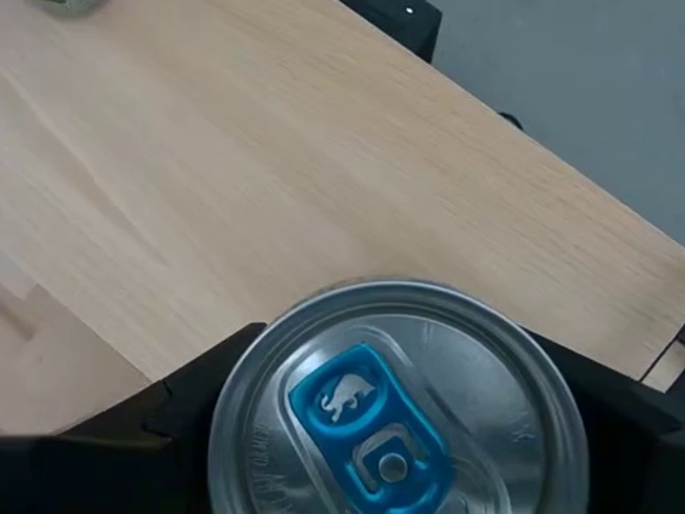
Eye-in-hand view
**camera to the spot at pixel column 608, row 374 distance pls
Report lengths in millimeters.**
77

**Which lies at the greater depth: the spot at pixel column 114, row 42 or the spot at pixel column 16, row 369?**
spot at pixel column 16, row 369

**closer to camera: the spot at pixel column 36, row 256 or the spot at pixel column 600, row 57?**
spot at pixel column 36, row 256

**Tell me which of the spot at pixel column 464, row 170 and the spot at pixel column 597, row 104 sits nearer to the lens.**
spot at pixel column 464, row 170

